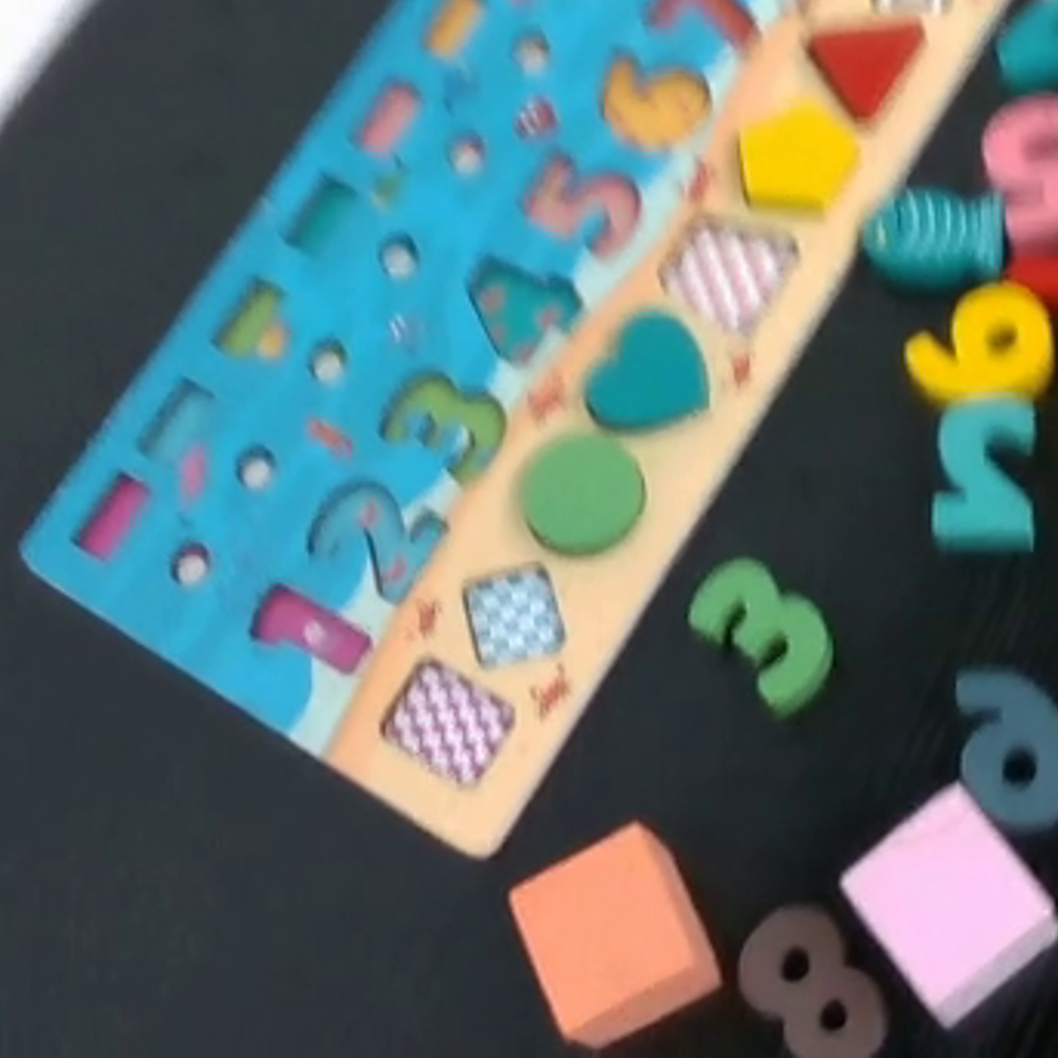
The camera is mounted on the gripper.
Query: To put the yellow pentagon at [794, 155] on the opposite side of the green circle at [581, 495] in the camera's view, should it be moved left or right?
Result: left
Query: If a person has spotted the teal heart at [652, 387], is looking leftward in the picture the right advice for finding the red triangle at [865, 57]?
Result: no
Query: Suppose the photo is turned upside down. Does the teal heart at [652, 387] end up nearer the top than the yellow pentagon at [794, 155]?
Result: yes
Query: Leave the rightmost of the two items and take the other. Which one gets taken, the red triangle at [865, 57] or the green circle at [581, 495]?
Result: the green circle
